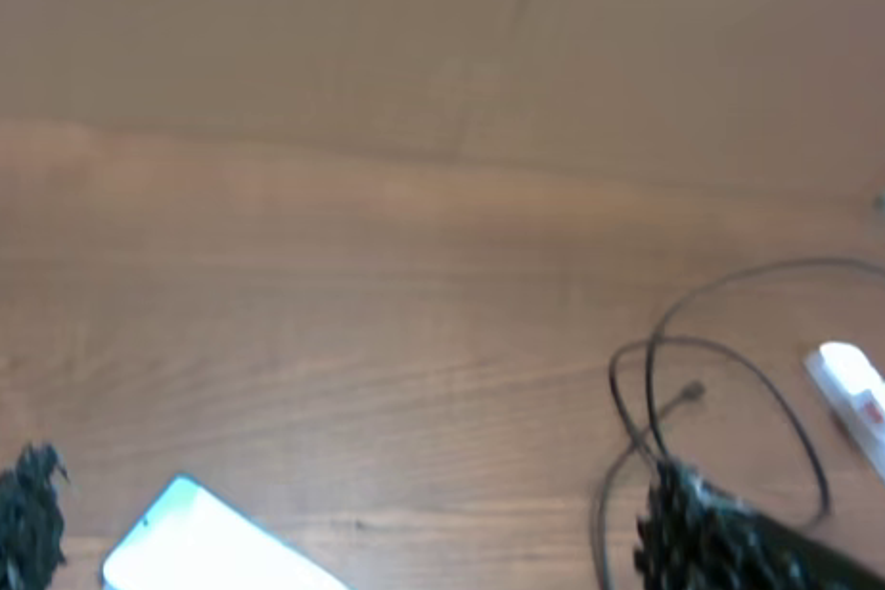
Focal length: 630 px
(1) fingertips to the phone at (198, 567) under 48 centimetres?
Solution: yes
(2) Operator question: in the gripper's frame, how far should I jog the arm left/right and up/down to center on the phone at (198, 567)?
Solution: 9.6 centimetres left, then 24.6 centimetres down
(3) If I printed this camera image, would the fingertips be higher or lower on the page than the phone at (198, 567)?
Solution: higher
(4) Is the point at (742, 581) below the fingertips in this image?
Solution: yes
